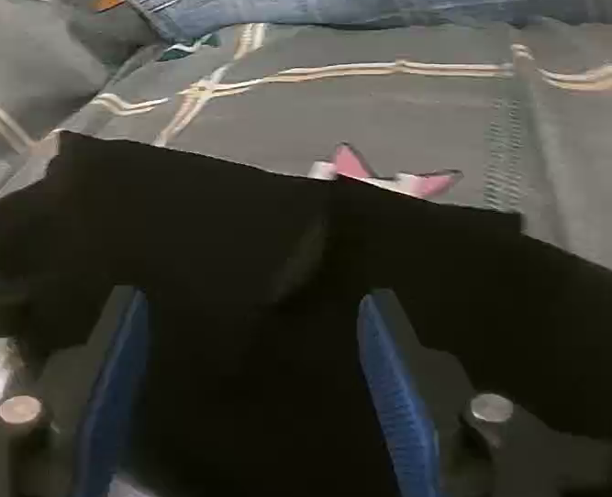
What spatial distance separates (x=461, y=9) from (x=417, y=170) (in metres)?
0.212

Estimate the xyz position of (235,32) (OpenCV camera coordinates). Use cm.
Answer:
(-6.3, -19.7, 48.7)

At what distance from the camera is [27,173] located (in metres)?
0.401

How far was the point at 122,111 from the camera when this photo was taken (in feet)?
1.462

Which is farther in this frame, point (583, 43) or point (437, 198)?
point (583, 43)

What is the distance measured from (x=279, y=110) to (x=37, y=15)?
306 millimetres

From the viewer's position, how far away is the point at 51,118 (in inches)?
18.56

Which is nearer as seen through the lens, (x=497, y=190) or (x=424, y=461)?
(x=424, y=461)

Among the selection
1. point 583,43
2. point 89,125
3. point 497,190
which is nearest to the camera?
point 497,190

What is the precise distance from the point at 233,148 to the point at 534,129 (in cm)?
18.0

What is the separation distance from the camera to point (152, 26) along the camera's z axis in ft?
1.817

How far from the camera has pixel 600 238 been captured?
0.683 feet

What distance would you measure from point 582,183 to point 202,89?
0.976 feet

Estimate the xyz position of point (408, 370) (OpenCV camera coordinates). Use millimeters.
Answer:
(18, 22, 96)

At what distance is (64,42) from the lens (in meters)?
0.486

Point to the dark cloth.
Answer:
(326, 332)

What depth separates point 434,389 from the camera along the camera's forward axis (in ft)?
0.299

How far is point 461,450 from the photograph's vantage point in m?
0.080
